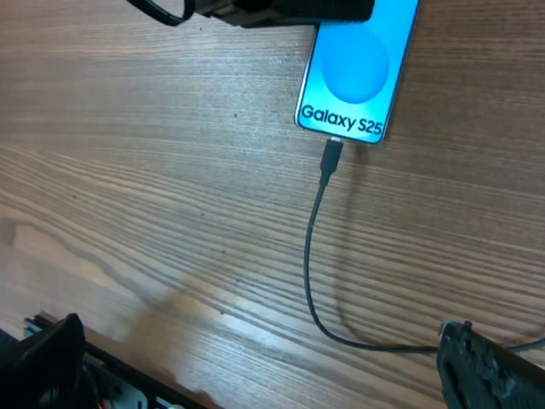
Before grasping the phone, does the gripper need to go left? no
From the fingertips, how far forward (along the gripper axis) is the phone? 21.2 cm
